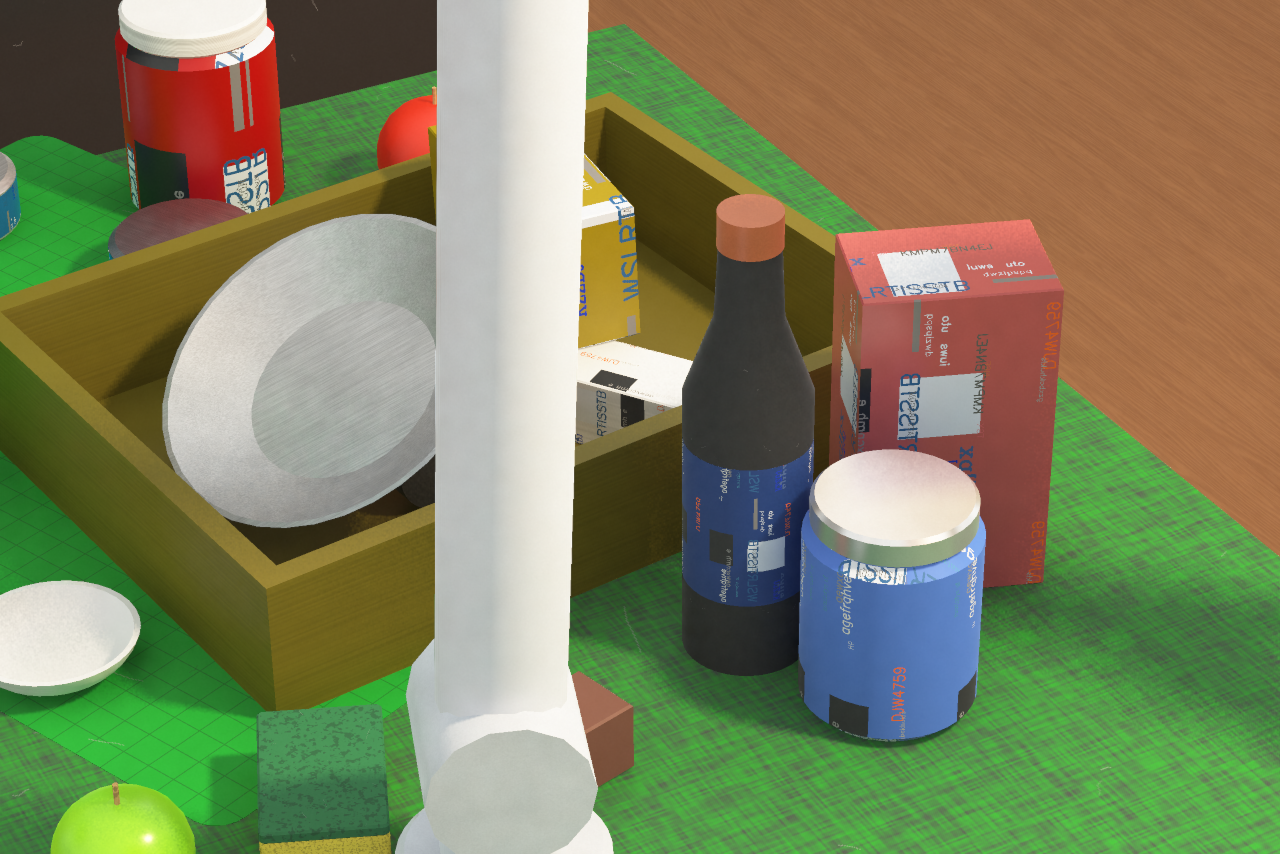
Prompt: Give me the depth of the bottle located at (746, 456).
A. 494 cm B. 82 cm C. 272 cm D. 150 cm
Response: D.

Prompt: Which lies at a shorter distance from the camera: the jar located at (200, 102) or the box located at (955, 367)?
A. the box B. the jar
Response: A.

Prompt: What margin of depth does the plate located at (310, 375) have over the spot at pixel (576, 173)?
A. 19 cm B. 46 cm C. 30 cm
Response: B.

Prompt: Please compare the spot at pixel (642, 166) and the spot at pixel (840, 305) and say which is nearer to the camera.
A. the spot at pixel (840, 305) B. the spot at pixel (642, 166)
Response: A.

Prompt: What's the distance between the bottle located at (746, 456) and the jar located at (200, 102)?
A. 105 cm B. 51 cm
Response: B.

Prompt: In the actual world, the plate located at (310, 375) is how far from the box located at (955, 367)?
A. 127 cm B. 246 cm C. 66 cm D. 34 cm
Response: D.

